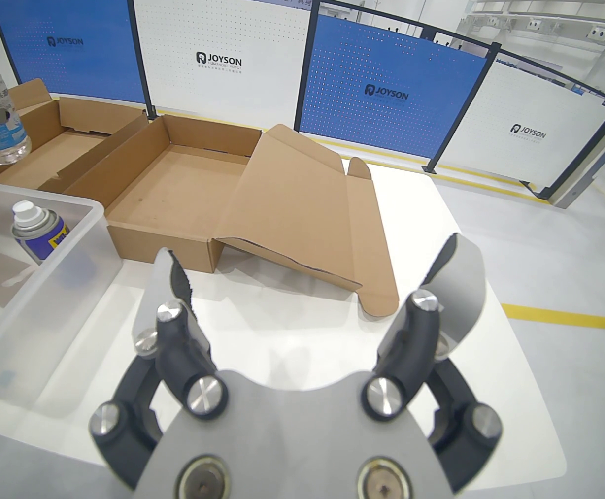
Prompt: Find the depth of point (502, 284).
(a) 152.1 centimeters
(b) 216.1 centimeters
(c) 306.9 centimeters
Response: a

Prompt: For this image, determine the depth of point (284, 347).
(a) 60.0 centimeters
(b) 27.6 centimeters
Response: b

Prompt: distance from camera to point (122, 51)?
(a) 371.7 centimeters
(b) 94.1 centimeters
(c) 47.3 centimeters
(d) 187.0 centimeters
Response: d

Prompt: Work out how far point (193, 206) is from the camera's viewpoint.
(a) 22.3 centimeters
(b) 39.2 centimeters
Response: b

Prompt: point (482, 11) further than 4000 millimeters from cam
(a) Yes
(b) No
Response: b

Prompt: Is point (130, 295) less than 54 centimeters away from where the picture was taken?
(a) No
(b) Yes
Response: b

